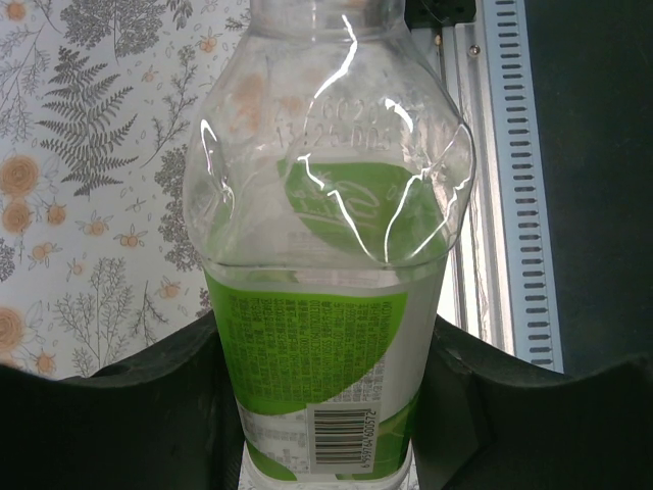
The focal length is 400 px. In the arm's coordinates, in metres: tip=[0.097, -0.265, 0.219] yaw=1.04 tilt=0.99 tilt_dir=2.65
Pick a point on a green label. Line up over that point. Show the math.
Green label: at (298, 347)
Going straight down, the gripper lands at: (325, 296)
Error right in the picture ≈ -0.001 m
Error up in the picture ≈ -0.011 m
Picture right, in the arm's axes = (cos(yaw), sin(yaw)) = (cos(1.04), sin(1.04)) = (0.506, 0.862)
Picture up, in the arm's axes = (-sin(yaw), cos(yaw)) = (-0.862, 0.506)
Move = error right × picture right + error up × picture up = -0.001 × (0.506, 0.862) + (-0.011) × (-0.862, 0.506) = (0.009, -0.006) m
Goal = tip + move = (0.097, -0.265) + (0.009, -0.006) = (0.106, -0.271) m
Distance to move = √(0.009² + (-0.006)²) = 0.011 m
Lined up already (within 0.02 m)? 0.011 < 0.02, so yes
